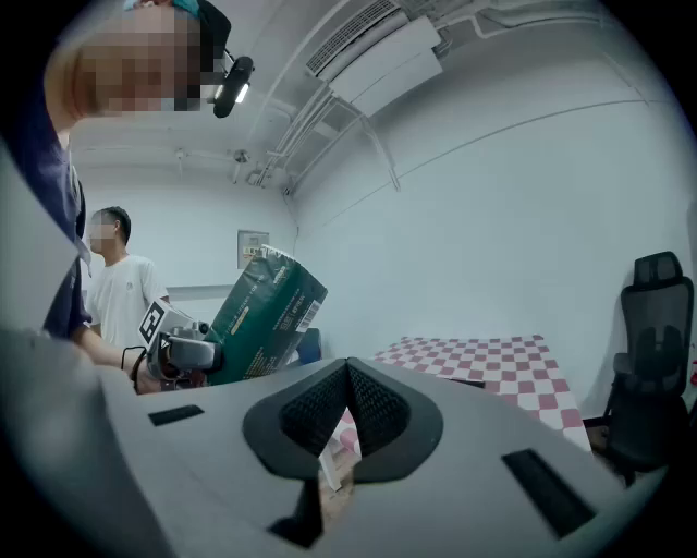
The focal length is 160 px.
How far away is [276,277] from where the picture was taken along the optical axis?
0.503 ft

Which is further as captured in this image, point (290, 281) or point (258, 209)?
point (258, 209)

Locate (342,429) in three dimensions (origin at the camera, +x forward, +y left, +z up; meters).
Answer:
(0.421, 0.020, -0.499)

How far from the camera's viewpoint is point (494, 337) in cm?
82.8

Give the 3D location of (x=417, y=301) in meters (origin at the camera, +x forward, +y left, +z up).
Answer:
(1.238, -0.547, -0.194)

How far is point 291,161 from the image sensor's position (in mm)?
2105

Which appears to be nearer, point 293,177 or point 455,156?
point 455,156

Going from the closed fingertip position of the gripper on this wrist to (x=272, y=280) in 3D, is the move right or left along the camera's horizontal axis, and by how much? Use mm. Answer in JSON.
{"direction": "left", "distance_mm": 67}

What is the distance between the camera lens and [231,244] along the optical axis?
76.30 inches

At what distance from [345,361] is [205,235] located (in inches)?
100.36

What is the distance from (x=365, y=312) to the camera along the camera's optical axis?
1618 millimetres

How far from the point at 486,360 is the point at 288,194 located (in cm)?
320.5

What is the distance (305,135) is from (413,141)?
1309mm

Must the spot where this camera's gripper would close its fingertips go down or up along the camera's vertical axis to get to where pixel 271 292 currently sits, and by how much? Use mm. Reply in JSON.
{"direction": "up", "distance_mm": 38}

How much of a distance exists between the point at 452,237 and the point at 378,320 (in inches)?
37.72

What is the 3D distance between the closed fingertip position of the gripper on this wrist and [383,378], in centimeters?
3.8

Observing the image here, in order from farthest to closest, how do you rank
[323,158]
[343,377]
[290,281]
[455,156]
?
[323,158] > [455,156] > [290,281] > [343,377]

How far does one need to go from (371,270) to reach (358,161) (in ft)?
4.100

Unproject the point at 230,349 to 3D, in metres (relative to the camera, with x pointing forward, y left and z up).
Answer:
(0.135, 0.117, -0.072)

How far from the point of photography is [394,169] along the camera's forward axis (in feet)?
4.379

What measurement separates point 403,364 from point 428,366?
0.140m

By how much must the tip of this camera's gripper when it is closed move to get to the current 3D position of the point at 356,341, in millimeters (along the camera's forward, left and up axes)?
(1598, -95, -648)

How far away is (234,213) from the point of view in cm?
200.1

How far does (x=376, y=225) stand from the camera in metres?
1.510

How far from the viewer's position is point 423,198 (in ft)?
3.859

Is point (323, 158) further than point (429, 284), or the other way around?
point (323, 158)

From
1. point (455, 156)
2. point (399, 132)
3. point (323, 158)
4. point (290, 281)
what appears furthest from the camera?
point (323, 158)
